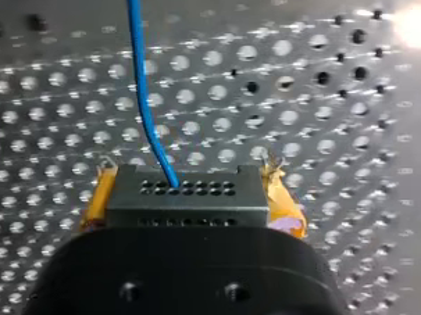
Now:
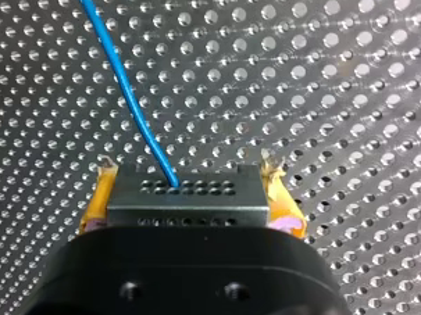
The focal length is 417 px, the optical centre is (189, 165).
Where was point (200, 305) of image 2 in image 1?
on the gripper
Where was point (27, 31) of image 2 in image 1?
out of view
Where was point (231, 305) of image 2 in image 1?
on the gripper
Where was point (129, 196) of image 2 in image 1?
on the gripper
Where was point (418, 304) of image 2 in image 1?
out of view
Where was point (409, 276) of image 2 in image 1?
out of view
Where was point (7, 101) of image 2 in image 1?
out of view
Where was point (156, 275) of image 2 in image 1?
on the gripper
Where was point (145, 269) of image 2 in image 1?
on the gripper
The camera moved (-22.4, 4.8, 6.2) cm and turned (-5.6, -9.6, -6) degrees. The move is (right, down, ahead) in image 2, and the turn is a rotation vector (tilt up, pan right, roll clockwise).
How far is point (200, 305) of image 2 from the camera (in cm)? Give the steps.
Same point in image 1: it moves with the camera, so can't triangulate
Depth by eye ≈ 7.0 cm
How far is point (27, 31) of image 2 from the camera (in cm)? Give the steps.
Same point in image 1: out of view, so can't triangulate
Depth by eye ≈ 35.8 cm
